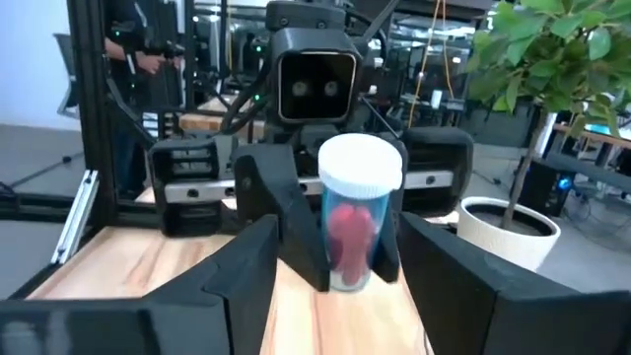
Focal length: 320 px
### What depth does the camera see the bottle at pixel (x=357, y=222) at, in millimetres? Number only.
105

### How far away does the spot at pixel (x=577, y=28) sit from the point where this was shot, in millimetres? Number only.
302

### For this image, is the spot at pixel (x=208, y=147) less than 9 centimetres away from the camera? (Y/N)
N

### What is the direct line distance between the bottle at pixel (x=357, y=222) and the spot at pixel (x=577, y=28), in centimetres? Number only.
34.4

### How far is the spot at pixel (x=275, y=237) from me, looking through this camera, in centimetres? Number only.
9.7

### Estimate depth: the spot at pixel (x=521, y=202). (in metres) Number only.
3.260

